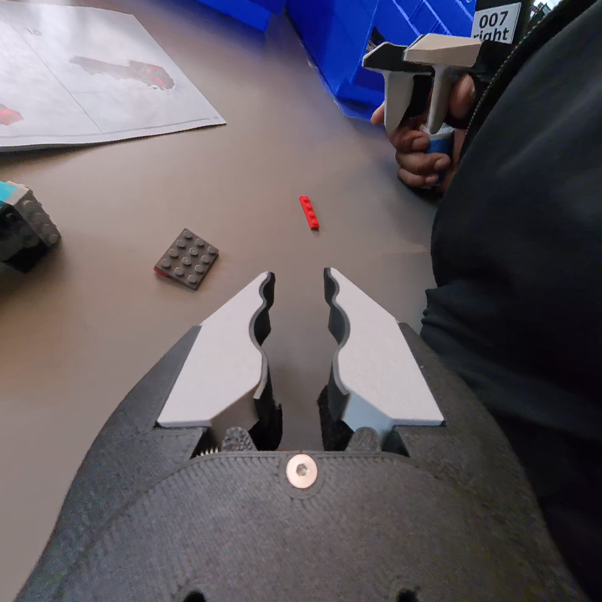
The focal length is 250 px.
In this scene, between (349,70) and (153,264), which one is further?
(349,70)

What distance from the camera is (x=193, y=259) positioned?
6.04 inches

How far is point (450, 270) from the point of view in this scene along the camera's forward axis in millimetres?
175

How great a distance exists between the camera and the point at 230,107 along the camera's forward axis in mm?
228

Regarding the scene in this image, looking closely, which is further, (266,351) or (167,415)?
(266,351)

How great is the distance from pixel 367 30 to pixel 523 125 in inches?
8.62

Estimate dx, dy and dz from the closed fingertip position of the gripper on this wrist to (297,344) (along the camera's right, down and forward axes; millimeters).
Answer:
(-3, 45, 14)

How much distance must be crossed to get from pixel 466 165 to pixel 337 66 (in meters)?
0.240

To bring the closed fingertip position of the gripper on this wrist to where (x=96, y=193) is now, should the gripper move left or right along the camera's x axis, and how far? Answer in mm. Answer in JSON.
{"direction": "left", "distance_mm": 121}

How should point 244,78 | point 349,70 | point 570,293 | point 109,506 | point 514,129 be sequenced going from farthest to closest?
point 349,70 → point 244,78 → point 514,129 → point 570,293 → point 109,506

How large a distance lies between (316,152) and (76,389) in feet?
0.872

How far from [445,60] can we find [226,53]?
0.690 feet

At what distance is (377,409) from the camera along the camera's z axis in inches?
2.57

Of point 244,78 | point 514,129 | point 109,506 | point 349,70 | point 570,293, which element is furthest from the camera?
point 349,70

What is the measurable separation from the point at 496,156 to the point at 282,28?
35.6cm

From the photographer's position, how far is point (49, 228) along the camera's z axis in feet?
0.399

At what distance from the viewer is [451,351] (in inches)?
7.00

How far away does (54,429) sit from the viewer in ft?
0.343

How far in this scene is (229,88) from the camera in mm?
237

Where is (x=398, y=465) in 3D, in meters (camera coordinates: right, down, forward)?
(0.020, 0.033, 0.051)

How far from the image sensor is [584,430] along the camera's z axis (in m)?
0.117

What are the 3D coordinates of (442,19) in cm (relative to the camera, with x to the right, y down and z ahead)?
(20.7, -41.0, 36.8)

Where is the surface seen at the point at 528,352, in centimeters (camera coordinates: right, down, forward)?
(12.5, 2.8, 13.9)

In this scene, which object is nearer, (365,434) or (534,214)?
(365,434)

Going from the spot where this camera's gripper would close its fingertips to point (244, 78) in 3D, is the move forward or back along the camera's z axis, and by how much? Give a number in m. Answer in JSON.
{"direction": "forward", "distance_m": 0.101}

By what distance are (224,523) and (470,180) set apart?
20.2 cm

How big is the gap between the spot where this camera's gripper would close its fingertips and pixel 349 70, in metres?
0.283
